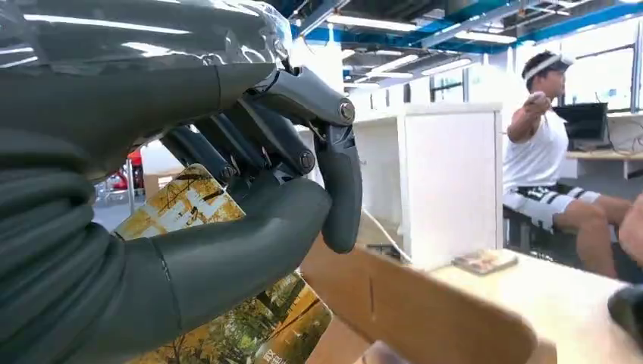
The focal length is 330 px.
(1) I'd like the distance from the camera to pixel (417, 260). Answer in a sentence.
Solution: In this image, the depth of pixel (417, 260) is roughly 47.0 cm.
